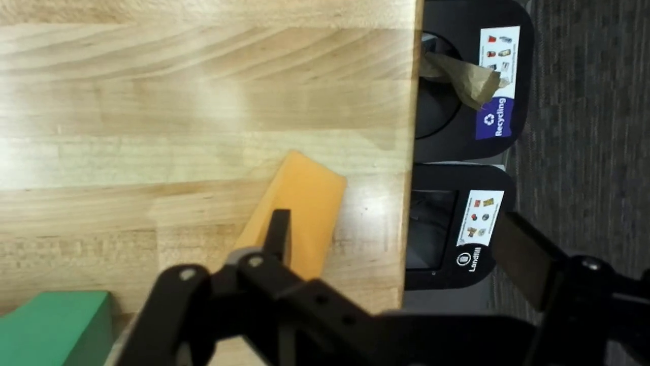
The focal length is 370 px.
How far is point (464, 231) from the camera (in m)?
0.813
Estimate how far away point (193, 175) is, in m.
0.208
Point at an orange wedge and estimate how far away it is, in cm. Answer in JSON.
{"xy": [310, 208], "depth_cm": 19.6}
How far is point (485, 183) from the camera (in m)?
0.777
